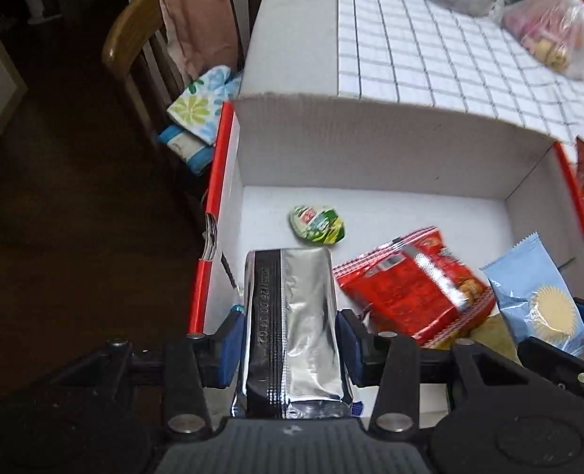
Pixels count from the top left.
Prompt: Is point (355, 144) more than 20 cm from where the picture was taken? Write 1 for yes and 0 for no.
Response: 1

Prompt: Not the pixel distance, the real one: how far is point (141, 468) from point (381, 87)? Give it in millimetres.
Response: approx. 437 mm

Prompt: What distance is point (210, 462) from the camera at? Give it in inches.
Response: approx. 2 in

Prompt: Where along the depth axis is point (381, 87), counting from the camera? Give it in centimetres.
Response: approx. 40 cm

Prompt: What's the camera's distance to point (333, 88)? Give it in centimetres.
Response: approx. 39 cm

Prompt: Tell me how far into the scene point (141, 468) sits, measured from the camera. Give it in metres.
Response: approx. 0.05 m

